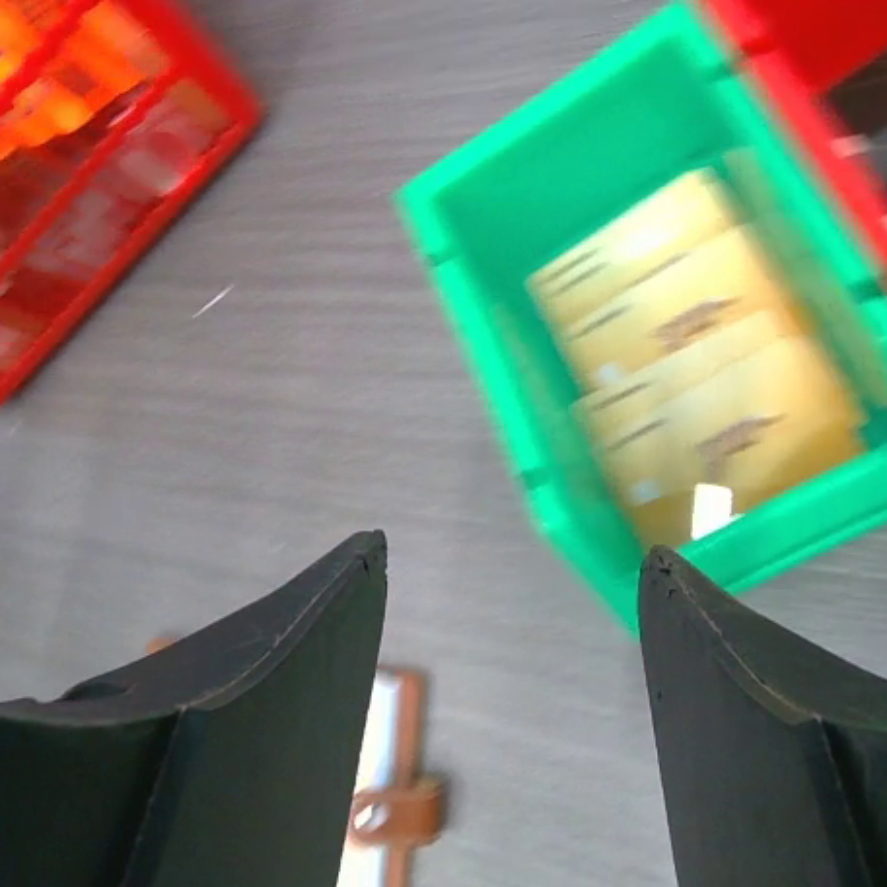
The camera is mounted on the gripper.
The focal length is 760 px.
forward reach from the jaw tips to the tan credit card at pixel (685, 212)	7.7 in
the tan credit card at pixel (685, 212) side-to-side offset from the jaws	2.7 in right
